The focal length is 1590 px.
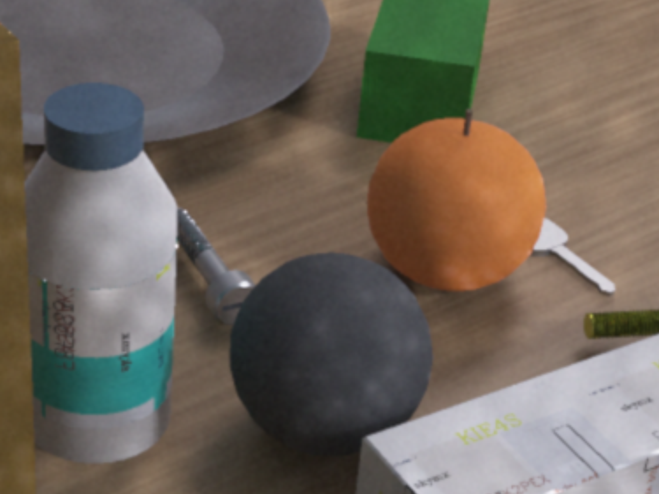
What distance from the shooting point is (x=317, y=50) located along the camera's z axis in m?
0.72

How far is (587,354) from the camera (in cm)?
59.1

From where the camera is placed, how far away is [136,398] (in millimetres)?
511

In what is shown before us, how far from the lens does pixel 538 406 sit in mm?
505

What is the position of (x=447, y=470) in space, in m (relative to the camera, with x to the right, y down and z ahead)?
(0.035, 0.066, 0.478)

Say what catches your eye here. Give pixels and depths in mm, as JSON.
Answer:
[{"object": "plate", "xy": [141, 14], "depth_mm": 775}, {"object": "key", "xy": [559, 250], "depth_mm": 639}, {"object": "bottle", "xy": [99, 280], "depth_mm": 478}, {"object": "block", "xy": [422, 55], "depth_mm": 678}]

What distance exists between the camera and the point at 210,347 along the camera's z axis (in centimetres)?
57.5

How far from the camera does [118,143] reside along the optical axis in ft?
1.53

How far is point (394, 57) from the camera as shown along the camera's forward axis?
677 millimetres

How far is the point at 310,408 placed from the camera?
0.50 metres
